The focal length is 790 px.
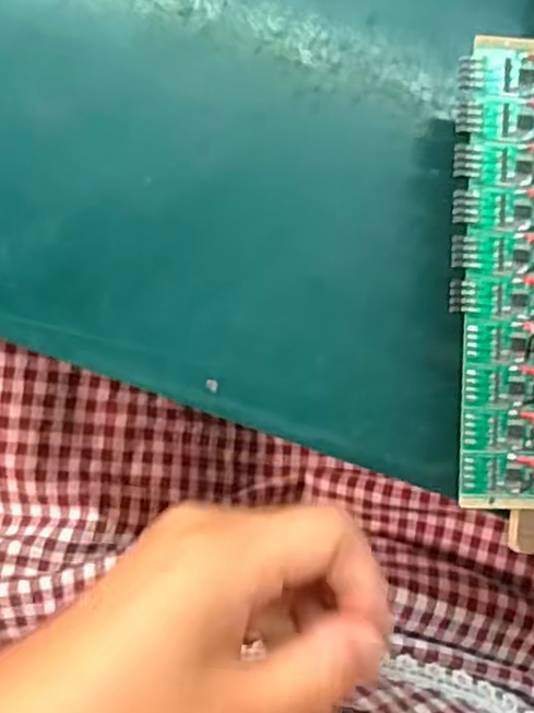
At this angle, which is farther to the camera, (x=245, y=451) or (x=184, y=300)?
(x=245, y=451)

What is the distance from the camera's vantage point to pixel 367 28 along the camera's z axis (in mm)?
278

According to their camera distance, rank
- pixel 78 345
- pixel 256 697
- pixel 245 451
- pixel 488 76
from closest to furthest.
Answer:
pixel 256 697
pixel 488 76
pixel 78 345
pixel 245 451

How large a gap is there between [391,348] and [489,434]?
1.97 inches

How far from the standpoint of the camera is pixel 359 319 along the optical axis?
0.894 feet

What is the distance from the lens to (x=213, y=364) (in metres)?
0.27

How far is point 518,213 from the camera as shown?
9.50 inches

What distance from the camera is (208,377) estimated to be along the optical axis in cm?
26.9

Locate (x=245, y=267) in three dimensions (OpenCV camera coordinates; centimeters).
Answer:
(-0.7, -2.9, 27.4)

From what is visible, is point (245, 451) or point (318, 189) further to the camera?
point (245, 451)

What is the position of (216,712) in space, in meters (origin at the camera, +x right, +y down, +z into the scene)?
(-0.013, 0.096, 0.209)

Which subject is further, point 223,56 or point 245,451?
point 245,451

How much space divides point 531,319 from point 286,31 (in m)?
0.13

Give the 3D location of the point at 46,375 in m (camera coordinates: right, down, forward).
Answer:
(-0.106, 0.011, 0.403)

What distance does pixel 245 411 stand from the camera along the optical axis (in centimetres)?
26.9

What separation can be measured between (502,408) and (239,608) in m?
0.10

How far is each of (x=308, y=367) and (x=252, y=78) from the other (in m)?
0.10

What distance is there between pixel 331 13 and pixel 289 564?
0.604ft

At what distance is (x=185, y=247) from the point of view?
0.27 meters

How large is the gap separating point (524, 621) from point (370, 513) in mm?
98

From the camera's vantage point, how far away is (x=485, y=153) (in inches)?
9.52

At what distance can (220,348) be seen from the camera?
0.27m

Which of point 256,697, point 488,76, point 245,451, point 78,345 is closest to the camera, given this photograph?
point 256,697
